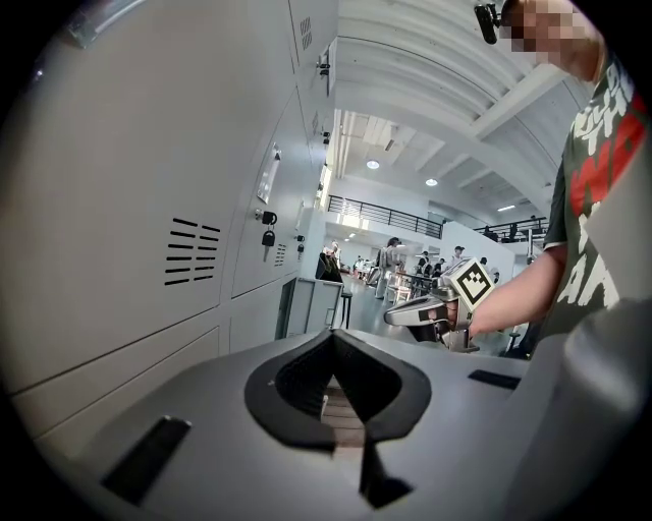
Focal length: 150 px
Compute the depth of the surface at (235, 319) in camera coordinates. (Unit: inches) 8.8 in
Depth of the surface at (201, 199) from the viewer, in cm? 11.6 cm
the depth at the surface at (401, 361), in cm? 6.5 cm
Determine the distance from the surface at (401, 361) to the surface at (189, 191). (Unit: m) 0.194 m
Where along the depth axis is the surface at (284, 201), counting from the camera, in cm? 34.8 cm
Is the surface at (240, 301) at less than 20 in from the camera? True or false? true
